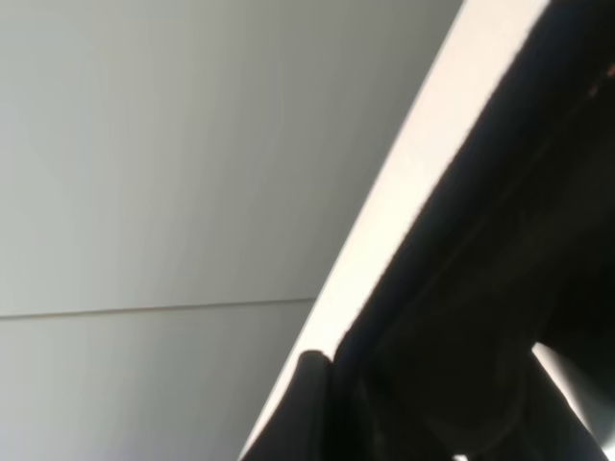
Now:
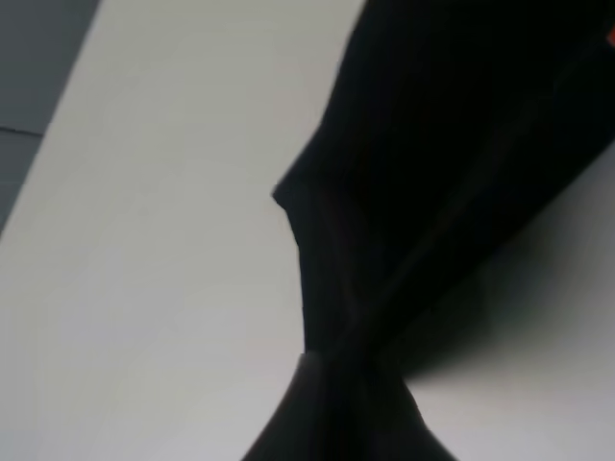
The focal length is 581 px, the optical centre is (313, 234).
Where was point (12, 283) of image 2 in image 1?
out of view
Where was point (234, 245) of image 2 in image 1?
out of view
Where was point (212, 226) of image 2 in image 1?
out of view
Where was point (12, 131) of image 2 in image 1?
[224, 307]
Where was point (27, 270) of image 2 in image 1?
out of view
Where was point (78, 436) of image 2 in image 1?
out of view
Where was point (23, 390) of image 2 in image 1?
out of view
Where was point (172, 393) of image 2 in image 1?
out of view
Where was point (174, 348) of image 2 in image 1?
out of view
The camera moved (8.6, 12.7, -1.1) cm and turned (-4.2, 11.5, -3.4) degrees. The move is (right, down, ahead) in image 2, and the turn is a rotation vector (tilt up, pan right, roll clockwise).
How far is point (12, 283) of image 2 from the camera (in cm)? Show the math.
Match in image 1: out of view, so can't triangulate
Estimated depth ≈ 48.9 cm
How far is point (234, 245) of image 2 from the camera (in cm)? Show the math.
Match in image 1: out of view, so can't triangulate
Estimated depth ≈ 38.9 cm
